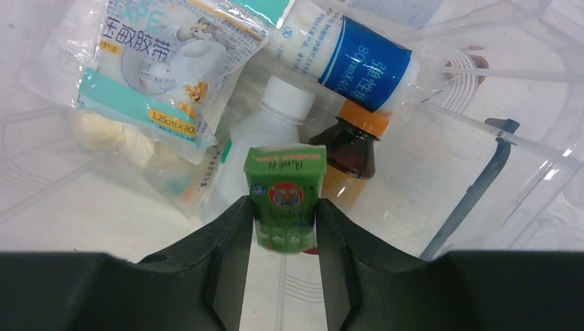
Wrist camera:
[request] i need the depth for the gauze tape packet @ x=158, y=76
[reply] 125 mm
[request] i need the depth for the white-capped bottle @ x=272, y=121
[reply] 165 mm
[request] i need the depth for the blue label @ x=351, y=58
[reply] 134 mm
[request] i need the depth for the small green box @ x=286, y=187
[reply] 127 mm
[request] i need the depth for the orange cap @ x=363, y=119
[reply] 167 mm
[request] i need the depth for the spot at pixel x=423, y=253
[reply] 242 mm
